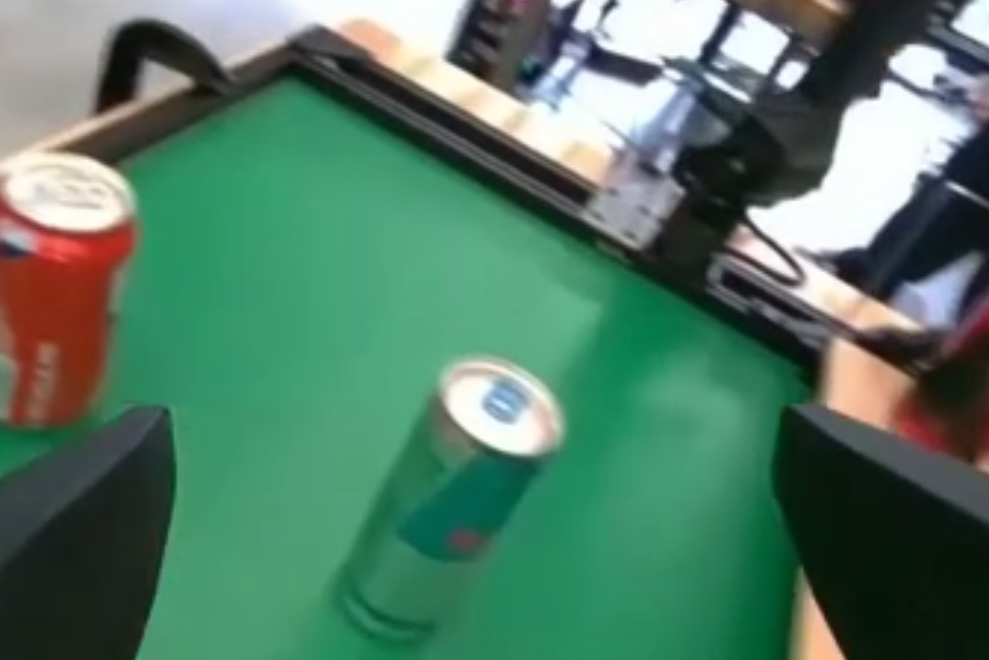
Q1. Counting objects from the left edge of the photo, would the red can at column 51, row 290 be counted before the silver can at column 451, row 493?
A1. Yes.

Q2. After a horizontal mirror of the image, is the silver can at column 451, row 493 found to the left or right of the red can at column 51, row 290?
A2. Left.

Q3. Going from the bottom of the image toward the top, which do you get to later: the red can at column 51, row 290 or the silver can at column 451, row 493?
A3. The red can.

